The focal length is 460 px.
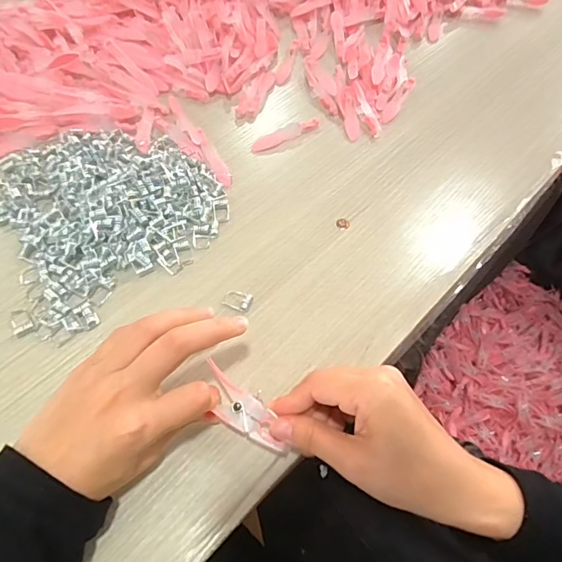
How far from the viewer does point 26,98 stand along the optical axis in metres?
0.45

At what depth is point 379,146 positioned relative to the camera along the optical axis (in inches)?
18.58

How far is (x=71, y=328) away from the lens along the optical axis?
34.3cm

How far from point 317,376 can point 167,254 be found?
17.4cm

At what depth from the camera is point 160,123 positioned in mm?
462

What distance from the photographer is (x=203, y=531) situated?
0.29m

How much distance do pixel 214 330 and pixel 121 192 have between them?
0.618 ft

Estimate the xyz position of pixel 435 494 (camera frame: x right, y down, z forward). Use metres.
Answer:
(0.083, 0.114, 0.246)

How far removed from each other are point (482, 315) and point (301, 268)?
841mm

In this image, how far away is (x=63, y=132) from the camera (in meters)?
0.45

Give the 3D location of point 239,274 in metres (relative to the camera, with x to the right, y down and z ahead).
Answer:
(-0.034, -0.005, 0.384)

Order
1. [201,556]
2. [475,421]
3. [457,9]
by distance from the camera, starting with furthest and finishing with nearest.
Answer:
1. [475,421]
2. [457,9]
3. [201,556]

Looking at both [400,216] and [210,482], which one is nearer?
[210,482]

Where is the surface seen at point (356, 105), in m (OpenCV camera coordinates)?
(0.080, -0.186, 0.485)

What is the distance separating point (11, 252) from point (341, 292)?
274 mm

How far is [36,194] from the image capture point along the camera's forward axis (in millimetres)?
408

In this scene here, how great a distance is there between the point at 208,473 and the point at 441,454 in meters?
0.15

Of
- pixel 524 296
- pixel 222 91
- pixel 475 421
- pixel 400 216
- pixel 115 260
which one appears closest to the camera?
pixel 115 260

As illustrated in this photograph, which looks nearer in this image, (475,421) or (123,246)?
(123,246)

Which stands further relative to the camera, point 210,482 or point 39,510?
point 210,482

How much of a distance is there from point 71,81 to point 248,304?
314 millimetres

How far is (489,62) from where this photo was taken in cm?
56.6

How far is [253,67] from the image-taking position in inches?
19.71
